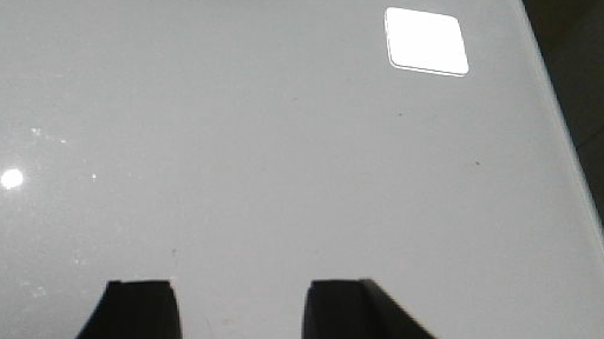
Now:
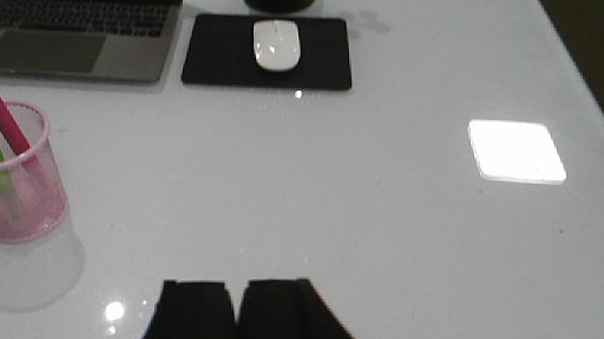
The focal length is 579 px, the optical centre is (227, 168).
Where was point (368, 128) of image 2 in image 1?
[289, 31]
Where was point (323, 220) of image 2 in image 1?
[231, 139]
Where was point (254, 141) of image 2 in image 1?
[157, 37]
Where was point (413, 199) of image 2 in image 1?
[332, 118]
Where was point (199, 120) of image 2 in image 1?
[91, 4]
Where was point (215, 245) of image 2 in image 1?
[102, 163]
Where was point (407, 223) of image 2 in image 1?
[323, 145]
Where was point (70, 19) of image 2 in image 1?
out of view
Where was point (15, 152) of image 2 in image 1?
out of view
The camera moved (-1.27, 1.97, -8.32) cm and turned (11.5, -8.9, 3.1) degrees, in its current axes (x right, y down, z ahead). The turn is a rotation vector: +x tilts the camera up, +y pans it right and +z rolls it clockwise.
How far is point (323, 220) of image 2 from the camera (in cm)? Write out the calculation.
Match in image 1: (231, 139)
Lens distortion: small
With the camera's turn undone = (231, 139) rotated by (-11.5, 8.9, -3.1) degrees = (324, 254)
Shift in y = 254 - 220 = 34 px
Pixels from centre = 254 - 168 = 86 px
Depth = (focal length * move down - pixels from centre * move ahead) / shift = (579 * 1.97 - 86 * (-8.32)) / 34 = (1140.63 - (-715.52)) / 34 = 1856.15 / 34 = 54.6 cm
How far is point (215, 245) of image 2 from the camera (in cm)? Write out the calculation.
Match in image 1: (102, 163)
Lens distortion: small
With the camera's turn undone = (102, 163) rotated by (-11.5, 8.9, -3.1) degrees = (196, 284)
Shift in y = 284 - 245 = 39 px
Pixels from centre = 284 - 168 = 116 px
Depth = (focal length * move down - pixels from centre * move ahead) / shift = (579 * 1.97 - 116 * (-8.32)) / 39 = (1140.63 - (-965.12)) / 39 = 2105.75 / 39 = 54.0 cm
